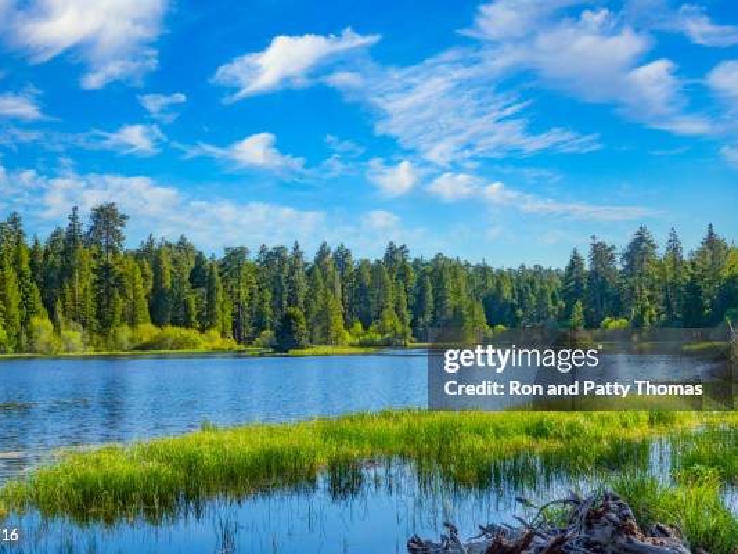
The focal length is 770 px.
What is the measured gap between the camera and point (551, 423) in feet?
65.4

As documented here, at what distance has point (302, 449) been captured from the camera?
16.9m

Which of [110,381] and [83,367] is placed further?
[83,367]

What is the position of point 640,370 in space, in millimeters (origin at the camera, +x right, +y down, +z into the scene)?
(16386, 5651, 46944)

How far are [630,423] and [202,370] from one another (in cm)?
4987

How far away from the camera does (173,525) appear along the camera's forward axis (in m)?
12.0

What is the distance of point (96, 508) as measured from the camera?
1276cm

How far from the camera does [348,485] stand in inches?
579

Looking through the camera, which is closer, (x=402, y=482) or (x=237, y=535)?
(x=237, y=535)

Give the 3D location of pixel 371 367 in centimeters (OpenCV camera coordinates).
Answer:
(24, 816, 6933)

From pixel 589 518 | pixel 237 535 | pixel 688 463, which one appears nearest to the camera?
pixel 589 518

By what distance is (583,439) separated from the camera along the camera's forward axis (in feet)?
59.8

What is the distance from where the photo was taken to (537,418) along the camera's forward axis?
20.9m

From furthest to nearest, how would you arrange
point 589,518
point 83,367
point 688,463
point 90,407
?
point 83,367, point 90,407, point 688,463, point 589,518

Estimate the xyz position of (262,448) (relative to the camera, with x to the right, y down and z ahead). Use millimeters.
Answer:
(-2336, 3746, 16826)

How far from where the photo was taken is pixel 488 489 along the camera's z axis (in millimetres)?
14060

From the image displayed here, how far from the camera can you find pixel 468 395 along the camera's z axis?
110ft

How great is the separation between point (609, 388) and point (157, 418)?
1807cm

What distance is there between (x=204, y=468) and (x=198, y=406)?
71.6ft

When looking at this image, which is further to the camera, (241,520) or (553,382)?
(553,382)

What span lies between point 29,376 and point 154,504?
50164 mm

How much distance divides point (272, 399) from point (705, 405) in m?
21.8

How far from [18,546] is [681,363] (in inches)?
1977
